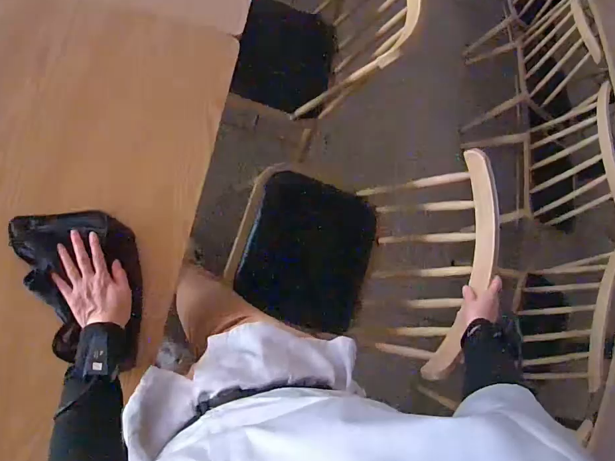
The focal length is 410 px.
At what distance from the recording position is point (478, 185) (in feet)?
2.522

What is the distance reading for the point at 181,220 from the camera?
2.093ft

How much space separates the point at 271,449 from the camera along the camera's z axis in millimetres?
269

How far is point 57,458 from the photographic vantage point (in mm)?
338

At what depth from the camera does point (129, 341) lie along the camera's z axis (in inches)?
23.37

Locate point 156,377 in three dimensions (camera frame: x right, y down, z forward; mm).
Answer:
(-201, 213, 523)

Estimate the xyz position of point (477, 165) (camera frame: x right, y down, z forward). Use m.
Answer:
(0.349, -0.115, 0.766)

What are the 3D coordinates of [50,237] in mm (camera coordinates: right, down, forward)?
(-400, 20, 553)

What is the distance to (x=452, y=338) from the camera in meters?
0.708

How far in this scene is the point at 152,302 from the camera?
612 millimetres

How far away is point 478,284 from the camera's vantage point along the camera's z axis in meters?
0.735

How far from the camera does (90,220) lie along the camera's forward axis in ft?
1.920
